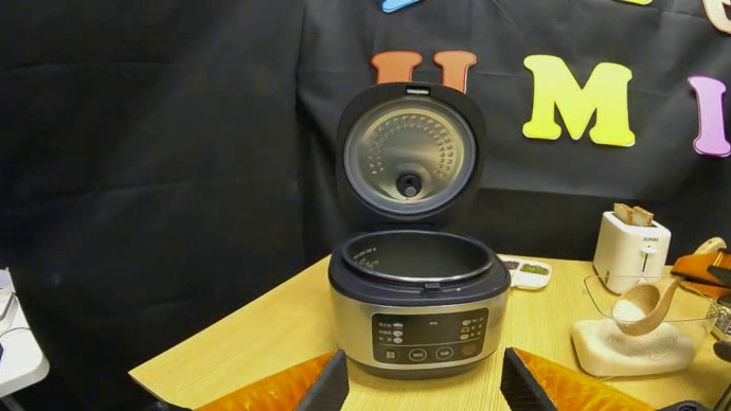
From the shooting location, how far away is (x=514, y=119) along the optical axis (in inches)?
33.74

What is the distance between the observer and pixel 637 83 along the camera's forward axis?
2.277 ft

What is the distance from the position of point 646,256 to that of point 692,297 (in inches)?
7.33

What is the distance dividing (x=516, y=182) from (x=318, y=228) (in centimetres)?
64.5

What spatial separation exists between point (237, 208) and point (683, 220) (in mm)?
1335

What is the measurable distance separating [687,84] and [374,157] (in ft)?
3.297

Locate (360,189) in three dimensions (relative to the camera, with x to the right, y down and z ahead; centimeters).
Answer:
(-0.8, -2.8, 50.7)

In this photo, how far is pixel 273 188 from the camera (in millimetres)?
1011

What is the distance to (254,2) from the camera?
828 mm

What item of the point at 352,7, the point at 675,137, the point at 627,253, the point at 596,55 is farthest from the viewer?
the point at 352,7

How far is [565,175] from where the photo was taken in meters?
0.817

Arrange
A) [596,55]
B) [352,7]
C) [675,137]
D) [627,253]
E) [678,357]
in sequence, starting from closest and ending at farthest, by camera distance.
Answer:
[678,357] → [627,253] → [675,137] → [596,55] → [352,7]

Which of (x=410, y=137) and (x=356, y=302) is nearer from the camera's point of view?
(x=356, y=302)

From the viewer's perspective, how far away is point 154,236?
739 mm

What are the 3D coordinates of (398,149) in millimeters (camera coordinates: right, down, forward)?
(47, -93, 488)

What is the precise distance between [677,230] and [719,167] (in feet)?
0.938

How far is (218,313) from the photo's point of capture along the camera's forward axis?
0.885m

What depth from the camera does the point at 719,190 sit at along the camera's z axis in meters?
0.600

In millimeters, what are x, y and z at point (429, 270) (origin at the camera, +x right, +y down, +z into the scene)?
(97, 115, 506)

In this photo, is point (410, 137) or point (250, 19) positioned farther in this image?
point (250, 19)

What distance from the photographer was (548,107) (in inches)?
32.23

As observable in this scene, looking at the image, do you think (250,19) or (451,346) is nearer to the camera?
(451,346)

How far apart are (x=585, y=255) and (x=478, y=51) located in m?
0.767
